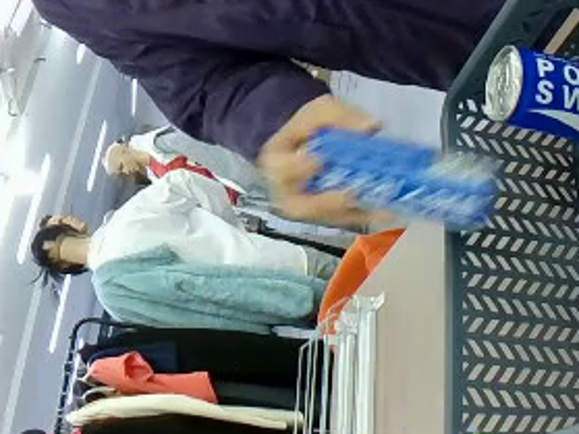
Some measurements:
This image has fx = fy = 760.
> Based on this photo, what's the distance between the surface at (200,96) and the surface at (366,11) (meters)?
0.214 m or so.
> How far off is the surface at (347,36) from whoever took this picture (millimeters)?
Estimated at 757 mm.
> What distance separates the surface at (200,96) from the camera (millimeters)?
The surface at (200,96) sits about 833 mm away.
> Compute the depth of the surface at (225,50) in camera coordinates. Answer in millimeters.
Looks like 805 mm.
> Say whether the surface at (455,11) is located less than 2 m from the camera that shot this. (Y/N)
Y
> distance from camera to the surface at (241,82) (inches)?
It's 31.6 in away.
